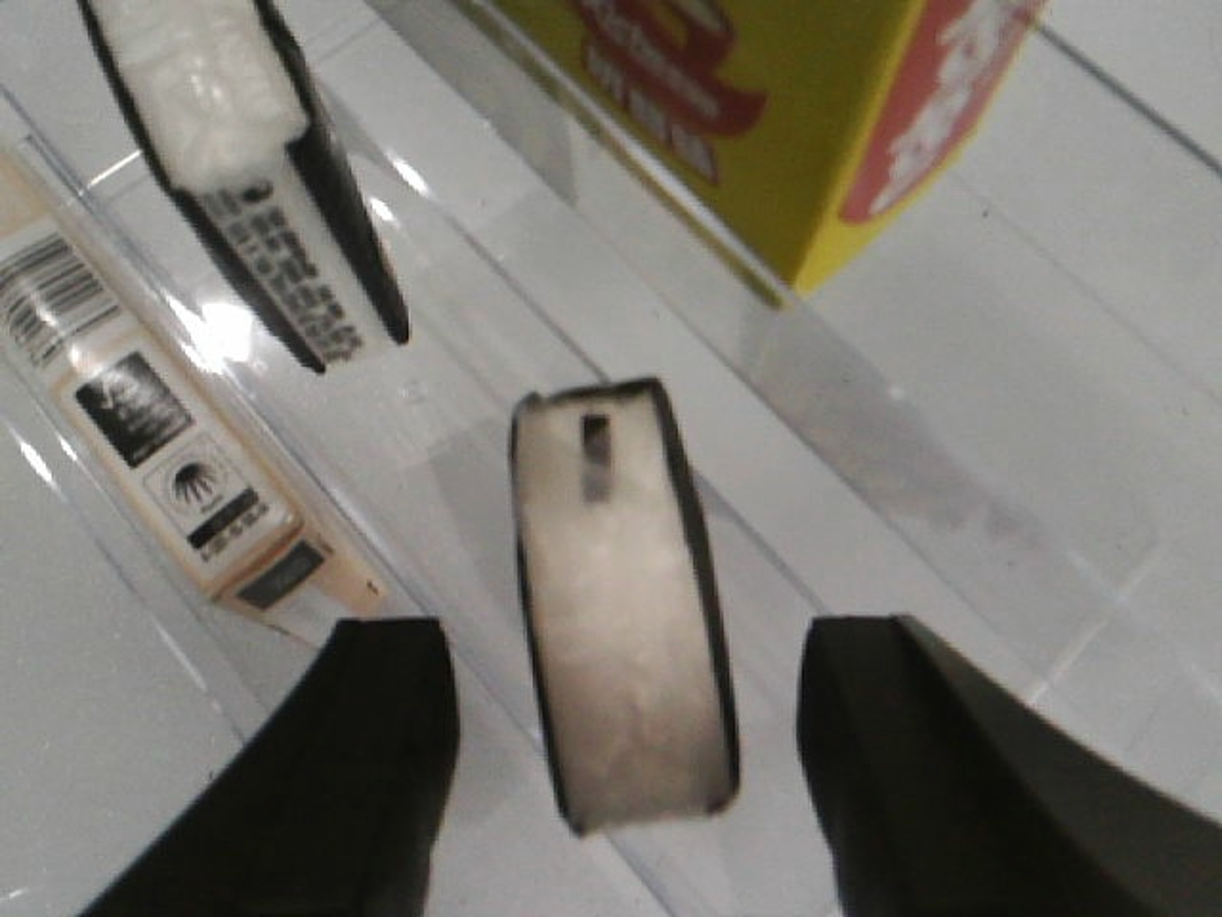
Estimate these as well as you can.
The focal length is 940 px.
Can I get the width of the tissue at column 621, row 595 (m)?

0.025 metres.

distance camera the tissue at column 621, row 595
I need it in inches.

4.7 inches.

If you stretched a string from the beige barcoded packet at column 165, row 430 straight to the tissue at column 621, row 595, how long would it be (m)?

0.116 metres.

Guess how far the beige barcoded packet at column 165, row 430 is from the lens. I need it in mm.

189 millimetres.

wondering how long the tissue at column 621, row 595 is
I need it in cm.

5.5 centimetres.

